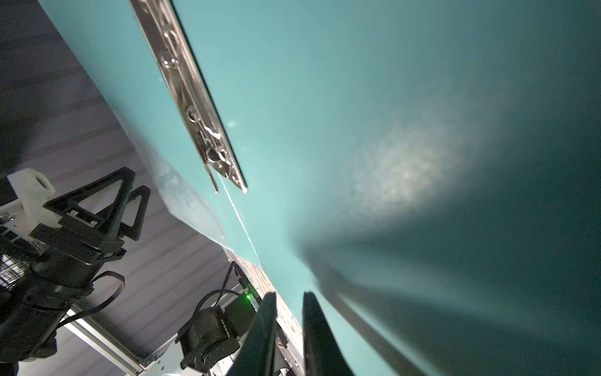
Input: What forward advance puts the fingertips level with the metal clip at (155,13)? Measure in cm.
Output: about 3.3cm
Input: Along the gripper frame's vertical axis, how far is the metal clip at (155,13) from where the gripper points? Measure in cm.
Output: up 10.5cm
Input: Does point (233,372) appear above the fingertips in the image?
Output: no
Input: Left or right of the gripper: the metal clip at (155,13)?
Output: left
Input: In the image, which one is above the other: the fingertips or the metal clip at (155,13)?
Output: the metal clip at (155,13)
